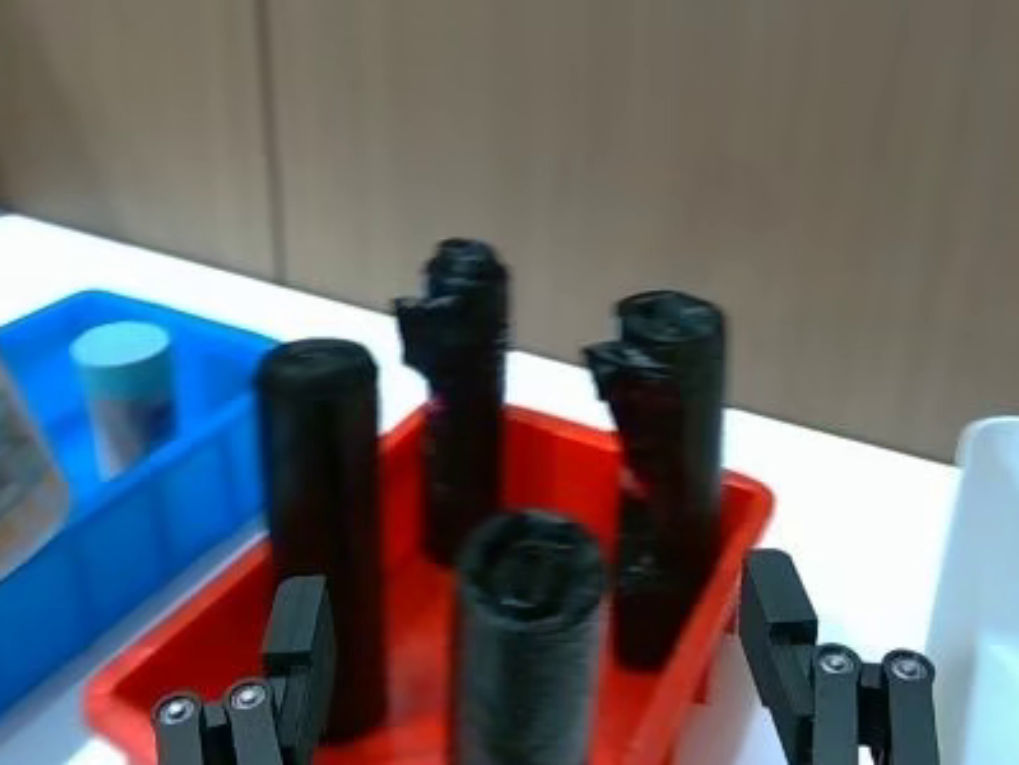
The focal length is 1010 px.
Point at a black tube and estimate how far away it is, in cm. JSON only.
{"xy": [317, 386], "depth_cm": 33.5}
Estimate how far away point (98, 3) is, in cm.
77.1
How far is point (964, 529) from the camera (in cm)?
41.1
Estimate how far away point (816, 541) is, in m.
0.527
